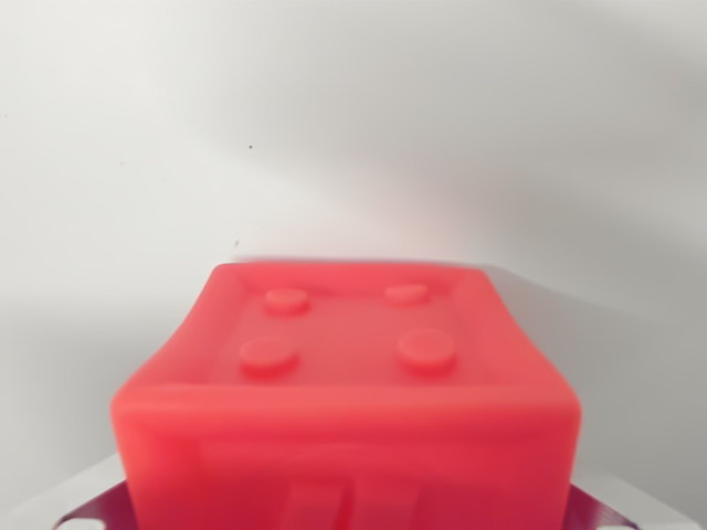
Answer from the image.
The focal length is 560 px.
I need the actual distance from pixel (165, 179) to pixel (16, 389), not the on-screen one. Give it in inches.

~2.4 in.

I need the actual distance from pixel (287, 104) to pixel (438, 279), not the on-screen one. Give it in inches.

~1.8 in.

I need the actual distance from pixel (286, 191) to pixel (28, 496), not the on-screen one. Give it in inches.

~3.8 in.

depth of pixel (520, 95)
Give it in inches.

~4.3 in.

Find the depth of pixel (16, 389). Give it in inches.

~5.0 in.

